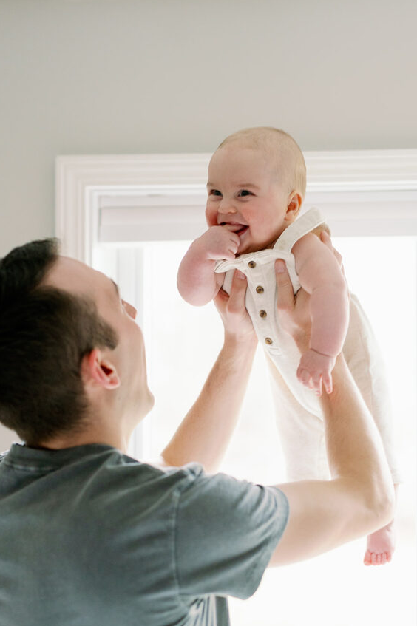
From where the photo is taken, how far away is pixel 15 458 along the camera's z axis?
0.96 meters

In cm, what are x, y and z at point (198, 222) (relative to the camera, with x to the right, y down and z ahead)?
(-3, -26, 198)

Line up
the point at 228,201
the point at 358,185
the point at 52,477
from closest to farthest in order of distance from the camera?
the point at 52,477, the point at 228,201, the point at 358,185

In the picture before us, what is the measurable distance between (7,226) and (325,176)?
2.99 ft

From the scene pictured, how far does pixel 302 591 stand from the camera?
2054mm

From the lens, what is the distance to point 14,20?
2.02 metres

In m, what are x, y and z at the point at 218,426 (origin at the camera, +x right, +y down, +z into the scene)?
(0.02, 0.21, 1.30)

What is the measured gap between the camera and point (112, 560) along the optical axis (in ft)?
2.79

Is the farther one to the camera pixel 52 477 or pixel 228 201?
pixel 228 201

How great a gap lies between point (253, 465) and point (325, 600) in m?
0.44

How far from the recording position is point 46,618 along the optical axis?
88cm

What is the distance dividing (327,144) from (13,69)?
93 cm

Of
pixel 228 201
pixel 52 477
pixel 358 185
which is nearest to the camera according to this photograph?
pixel 52 477

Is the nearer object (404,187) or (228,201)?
(228,201)

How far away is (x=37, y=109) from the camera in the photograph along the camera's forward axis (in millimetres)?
2003

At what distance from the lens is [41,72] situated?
2003mm

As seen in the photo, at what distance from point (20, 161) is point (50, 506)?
1.36m

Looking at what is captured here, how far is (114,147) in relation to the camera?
6.45 ft

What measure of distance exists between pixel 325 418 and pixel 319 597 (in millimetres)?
1193

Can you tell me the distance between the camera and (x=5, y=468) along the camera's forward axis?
0.96 metres

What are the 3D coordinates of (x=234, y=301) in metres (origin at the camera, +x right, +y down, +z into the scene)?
(0.05, -0.02, 1.24)

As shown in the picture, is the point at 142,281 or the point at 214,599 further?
the point at 142,281

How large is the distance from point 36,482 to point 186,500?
0.68 feet
